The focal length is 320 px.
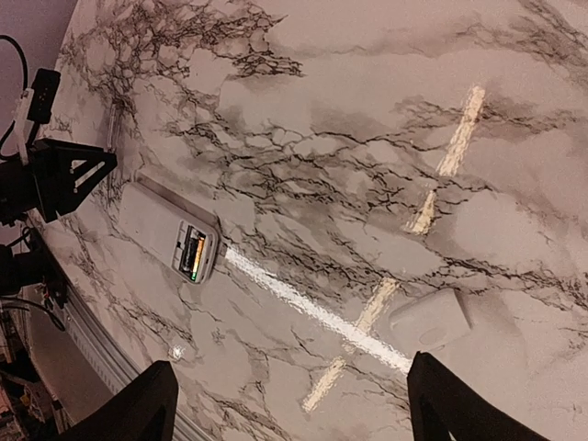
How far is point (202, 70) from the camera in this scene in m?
0.26

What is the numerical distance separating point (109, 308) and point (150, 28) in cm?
36.0

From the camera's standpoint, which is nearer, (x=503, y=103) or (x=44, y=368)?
(x=503, y=103)

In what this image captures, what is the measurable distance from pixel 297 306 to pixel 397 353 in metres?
0.08

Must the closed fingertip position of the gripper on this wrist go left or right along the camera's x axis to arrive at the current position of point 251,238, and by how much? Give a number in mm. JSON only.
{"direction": "left", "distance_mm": 30}

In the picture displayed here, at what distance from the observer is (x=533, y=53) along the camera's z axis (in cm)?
13.9

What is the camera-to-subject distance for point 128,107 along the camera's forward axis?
321mm

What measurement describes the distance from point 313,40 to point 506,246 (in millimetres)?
194

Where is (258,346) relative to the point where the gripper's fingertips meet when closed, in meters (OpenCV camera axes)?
(-0.026, 0.058, 0.161)

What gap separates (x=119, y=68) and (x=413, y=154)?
35.6 centimetres

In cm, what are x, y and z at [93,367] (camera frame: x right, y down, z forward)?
(-33.3, 25.5, 43.3)

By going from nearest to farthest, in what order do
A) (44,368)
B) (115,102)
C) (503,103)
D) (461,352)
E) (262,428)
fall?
(503,103) < (461,352) < (262,428) < (115,102) < (44,368)

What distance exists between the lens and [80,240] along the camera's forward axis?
0.40m

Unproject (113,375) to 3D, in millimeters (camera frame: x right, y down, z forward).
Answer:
(-267, 242, 397)

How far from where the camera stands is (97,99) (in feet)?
1.17

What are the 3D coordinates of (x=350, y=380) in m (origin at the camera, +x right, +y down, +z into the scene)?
(0.049, 0.124, 0.217)

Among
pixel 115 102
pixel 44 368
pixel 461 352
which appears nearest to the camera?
pixel 461 352

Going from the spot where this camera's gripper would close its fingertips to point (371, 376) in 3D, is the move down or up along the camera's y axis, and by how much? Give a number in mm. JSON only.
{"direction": "down", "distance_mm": 65}

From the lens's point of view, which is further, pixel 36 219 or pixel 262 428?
pixel 36 219

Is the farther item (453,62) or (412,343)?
(412,343)

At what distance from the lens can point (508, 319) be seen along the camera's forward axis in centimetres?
16.1

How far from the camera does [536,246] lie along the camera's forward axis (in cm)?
15.1

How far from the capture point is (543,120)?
0.14 metres

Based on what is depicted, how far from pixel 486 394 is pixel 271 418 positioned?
7.45 inches

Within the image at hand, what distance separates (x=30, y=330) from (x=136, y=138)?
0.76 m

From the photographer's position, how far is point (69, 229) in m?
0.42

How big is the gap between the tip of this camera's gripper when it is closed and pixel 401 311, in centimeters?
12.4
